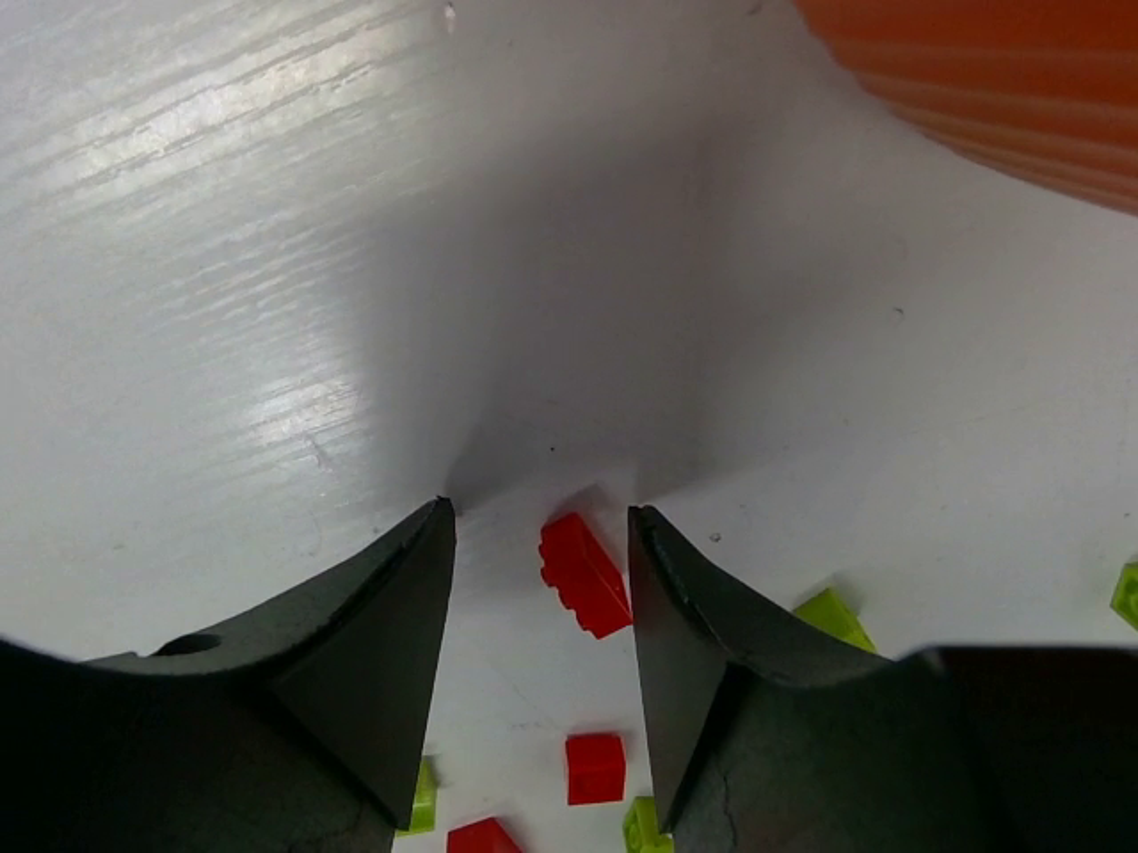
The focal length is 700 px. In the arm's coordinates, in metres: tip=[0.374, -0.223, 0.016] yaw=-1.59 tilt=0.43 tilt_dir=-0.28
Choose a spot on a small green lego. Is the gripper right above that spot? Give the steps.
Small green lego: pixel (824, 612)
Spot straight below the gripper: (536, 496)
Gap right in the image ~ 0.072 m
Gap up in the image ~ -0.037 m
Image right, in the arm's axes = (cos(yaw), sin(yaw)) = (cos(-1.59), sin(-1.59)) = (-0.019, -1.000)
Image up, in the arm's axes = (-sin(yaw), cos(yaw)) = (1.000, -0.019)
Move = gap right * image right + gap up * image up = 0.072 * (-0.019, -1.000) + (-0.037) * (1.000, -0.019) = (-0.038, -0.071) m
Target = tip + move = (0.374, -0.223) + (-0.038, -0.071) = (0.336, -0.294) m
Length of the move = sqrt((-0.038)**2 + (-0.071)**2) = 0.081 m
Lined up (within 0.02 m)? 0.081 >= 0.02, so no
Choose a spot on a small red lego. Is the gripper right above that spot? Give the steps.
Small red lego: pixel (578, 569)
Spot straight below the gripper: (536, 496)
Gap right in the image ~ 0.008 m
Gap up in the image ~ -0.012 m
Image right, in the arm's axes = (cos(yaw), sin(yaw)) = (cos(-1.59), sin(-1.59)) = (-0.019, -1.000)
Image up, in the arm's axes = (-sin(yaw), cos(yaw)) = (1.000, -0.019)
Move = gap right * image right + gap up * image up = 0.008 * (-0.019, -1.000) + (-0.012) * (1.000, -0.019) = (-0.012, -0.008) m
Target = tip + move = (0.374, -0.223) + (-0.012, -0.008) = (0.362, -0.231) m
Length of the move = sqrt((-0.012)**2 + (-0.008)**2) = 0.014 m
Lined up (within 0.02 m)? 0.014 < 0.02, so yes
